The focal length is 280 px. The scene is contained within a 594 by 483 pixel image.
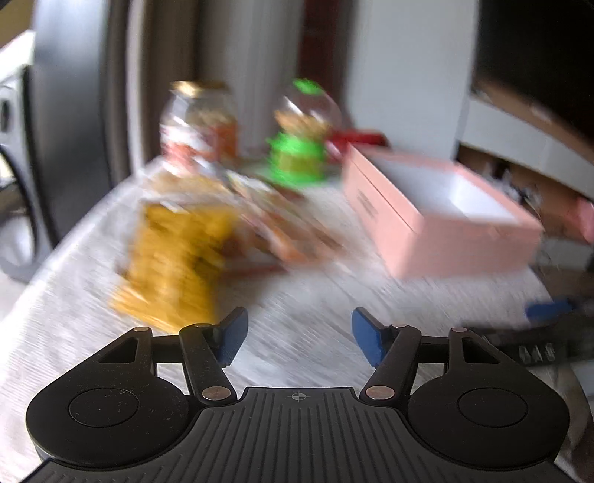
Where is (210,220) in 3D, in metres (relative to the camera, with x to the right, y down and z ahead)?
(-0.064, -0.018, 0.194)

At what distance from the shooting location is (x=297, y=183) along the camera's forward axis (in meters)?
0.381

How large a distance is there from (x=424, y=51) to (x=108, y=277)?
3.432 ft

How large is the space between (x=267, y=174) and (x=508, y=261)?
0.342 m

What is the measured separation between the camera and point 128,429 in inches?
1.59

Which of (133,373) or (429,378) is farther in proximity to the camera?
(429,378)

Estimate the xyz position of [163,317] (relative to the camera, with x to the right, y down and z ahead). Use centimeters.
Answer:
(-8.2, 4.4, 15.2)

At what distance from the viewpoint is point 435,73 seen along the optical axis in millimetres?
753

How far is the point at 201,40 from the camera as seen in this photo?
58.5cm

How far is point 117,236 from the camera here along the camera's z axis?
9.40 inches

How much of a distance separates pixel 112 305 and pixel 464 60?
1.156 meters

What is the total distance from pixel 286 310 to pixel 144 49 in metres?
0.603

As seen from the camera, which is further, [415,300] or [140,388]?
[415,300]

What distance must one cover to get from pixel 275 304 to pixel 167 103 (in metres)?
0.587

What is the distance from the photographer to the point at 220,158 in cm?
36.7

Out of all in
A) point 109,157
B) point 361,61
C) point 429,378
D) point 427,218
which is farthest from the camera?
point 361,61

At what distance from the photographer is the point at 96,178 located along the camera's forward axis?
0.545 meters

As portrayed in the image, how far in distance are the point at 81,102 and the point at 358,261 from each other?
2.250ft

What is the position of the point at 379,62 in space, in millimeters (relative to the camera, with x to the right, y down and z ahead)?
(269, -607, 755)

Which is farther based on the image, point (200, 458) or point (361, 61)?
point (361, 61)

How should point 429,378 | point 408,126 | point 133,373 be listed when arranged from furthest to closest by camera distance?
point 408,126, point 429,378, point 133,373

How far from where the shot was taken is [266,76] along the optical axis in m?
0.669

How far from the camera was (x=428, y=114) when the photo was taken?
84.1 centimetres
